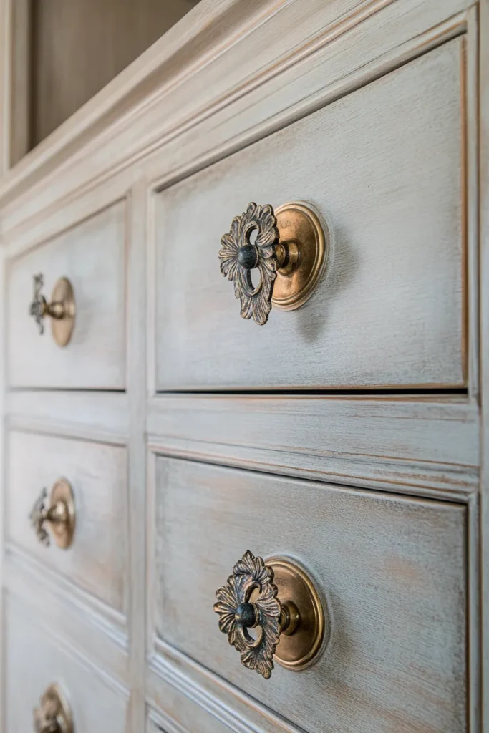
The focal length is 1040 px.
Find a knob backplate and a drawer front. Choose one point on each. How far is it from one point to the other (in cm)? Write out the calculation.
Knob backplate: pixel (307, 612), depth ≈ 39.2 cm
Drawer front: pixel (369, 258), depth ≈ 36.8 cm
Difference in the image plane ≈ 13.3 cm
Depth difference = 39.2 - 36.8 = 2.4 cm
Total distance = √(difference in the image plane² + depth difference²) = √(13.3² + 2.4²) = 13.5 cm
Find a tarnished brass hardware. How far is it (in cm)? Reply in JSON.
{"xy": [271, 613], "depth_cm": 38.6}
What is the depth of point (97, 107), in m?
0.525
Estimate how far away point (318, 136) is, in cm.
39.2
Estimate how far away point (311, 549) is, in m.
0.393
